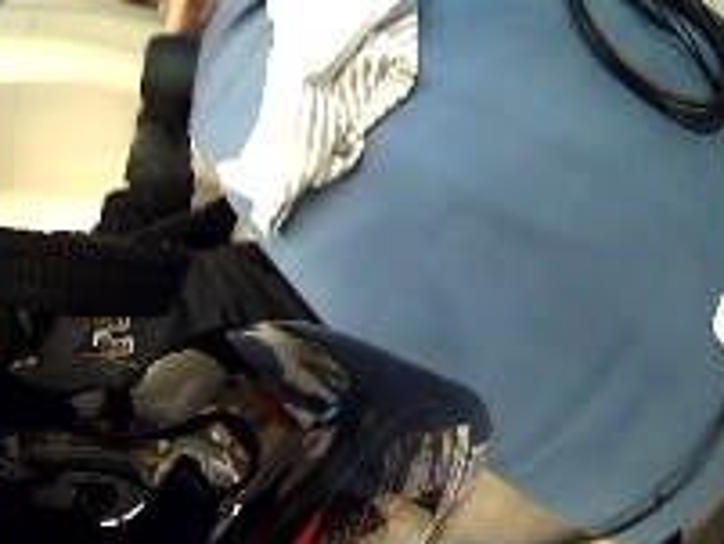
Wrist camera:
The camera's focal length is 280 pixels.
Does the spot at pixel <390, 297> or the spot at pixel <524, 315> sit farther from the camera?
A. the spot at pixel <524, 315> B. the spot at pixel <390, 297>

B

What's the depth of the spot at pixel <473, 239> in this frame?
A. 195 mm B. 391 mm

A

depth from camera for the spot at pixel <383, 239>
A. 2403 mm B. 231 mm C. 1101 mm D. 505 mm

B

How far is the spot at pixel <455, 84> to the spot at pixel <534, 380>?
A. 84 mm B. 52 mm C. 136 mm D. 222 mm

D

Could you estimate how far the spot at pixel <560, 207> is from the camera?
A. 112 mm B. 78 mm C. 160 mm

C

